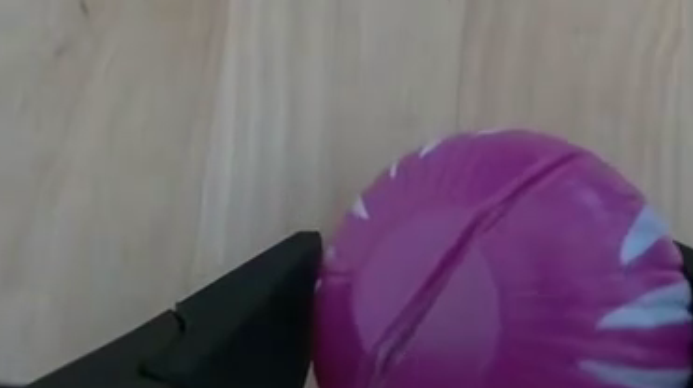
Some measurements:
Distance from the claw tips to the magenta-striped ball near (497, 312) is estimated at 33 millimetres.
